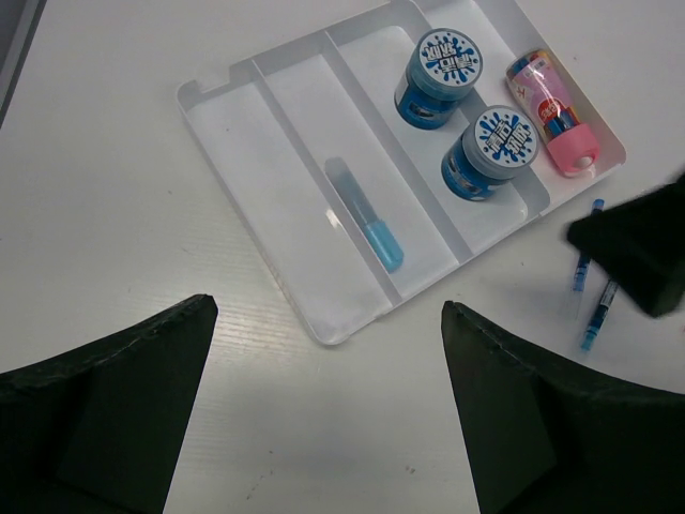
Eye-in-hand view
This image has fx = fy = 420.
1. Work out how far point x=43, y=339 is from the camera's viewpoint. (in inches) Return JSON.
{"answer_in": 13.0}
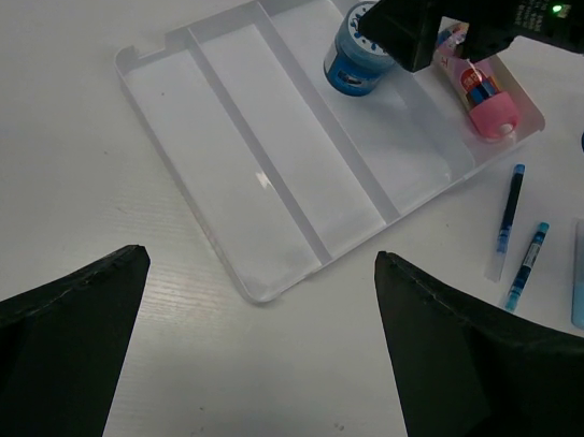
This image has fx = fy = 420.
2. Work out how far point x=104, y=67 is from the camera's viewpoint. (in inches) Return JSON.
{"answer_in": 15.8}
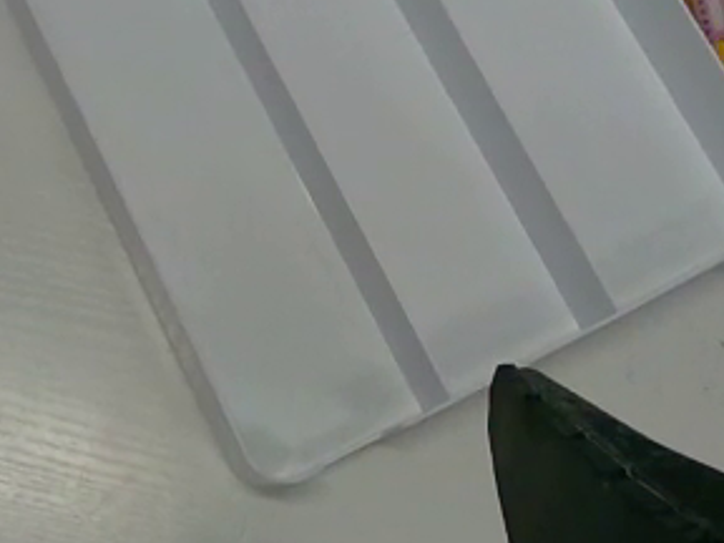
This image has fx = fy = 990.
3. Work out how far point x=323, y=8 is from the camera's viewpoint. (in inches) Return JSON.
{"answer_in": 17.2}
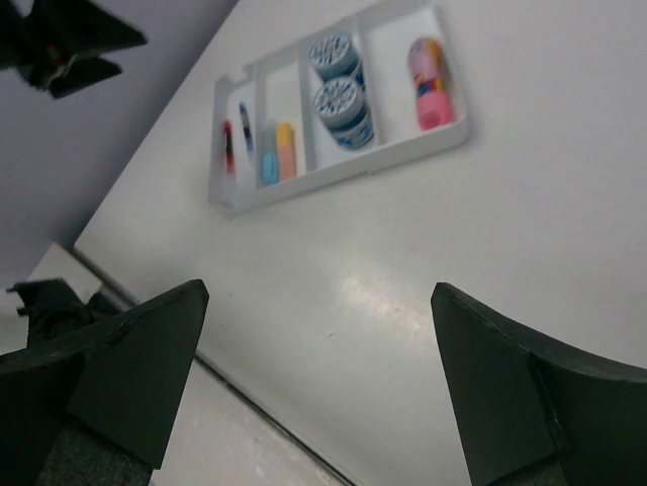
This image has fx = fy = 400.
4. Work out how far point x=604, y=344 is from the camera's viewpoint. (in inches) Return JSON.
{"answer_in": 13.9}
